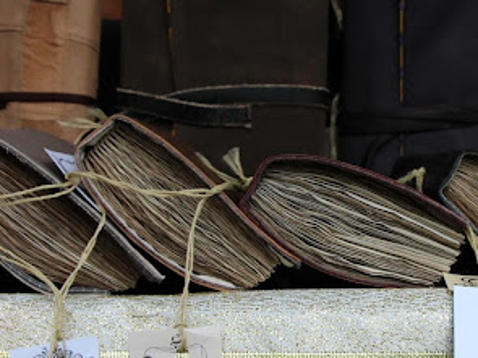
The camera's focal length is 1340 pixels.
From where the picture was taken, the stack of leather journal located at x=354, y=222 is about 73 cm away.
